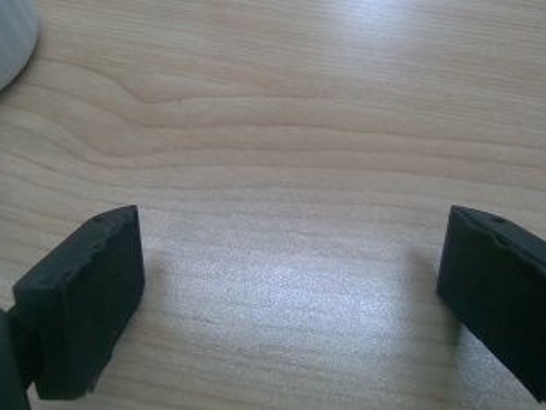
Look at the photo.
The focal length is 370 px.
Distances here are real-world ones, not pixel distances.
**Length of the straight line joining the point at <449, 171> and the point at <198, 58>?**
10 cm

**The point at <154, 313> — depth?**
10 cm

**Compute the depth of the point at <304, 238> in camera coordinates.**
11 cm

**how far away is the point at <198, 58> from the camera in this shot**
14 cm

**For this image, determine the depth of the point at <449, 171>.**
12 cm

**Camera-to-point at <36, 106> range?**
13 cm

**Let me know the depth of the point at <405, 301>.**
10 cm

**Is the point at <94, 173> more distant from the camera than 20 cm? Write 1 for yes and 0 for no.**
0

